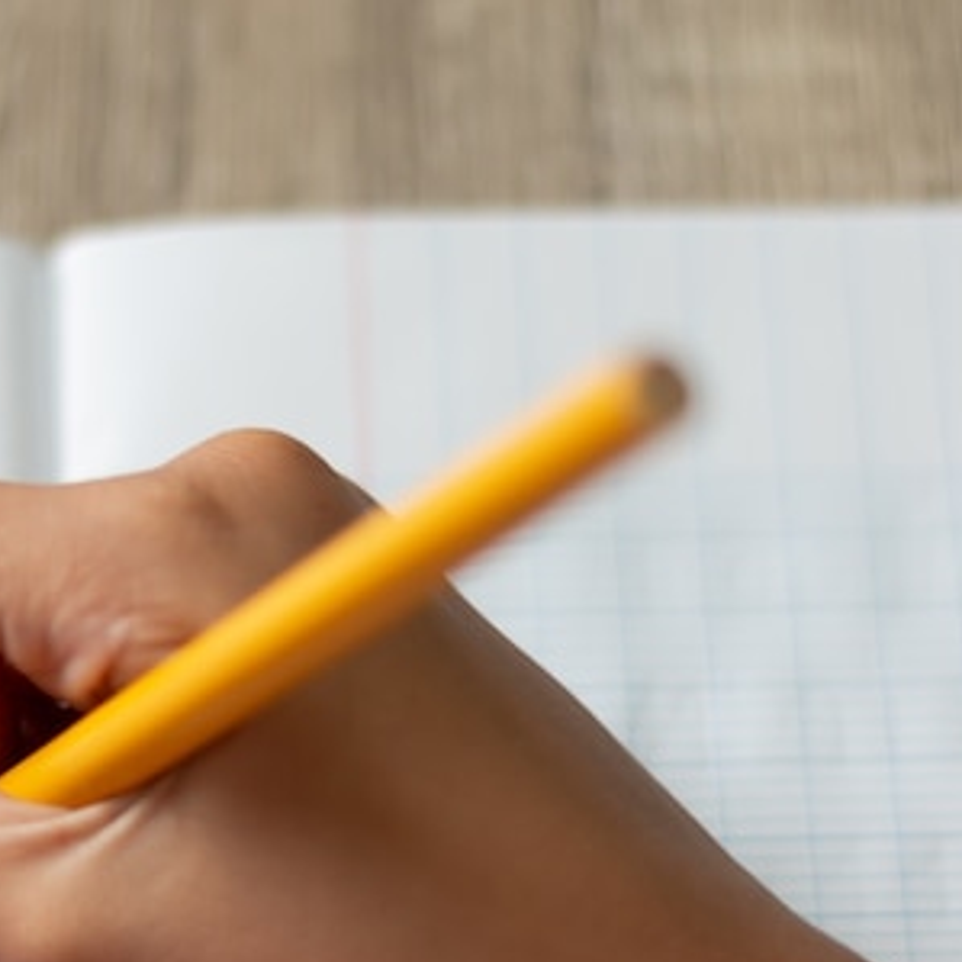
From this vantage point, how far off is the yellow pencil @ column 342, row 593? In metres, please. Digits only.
0.399
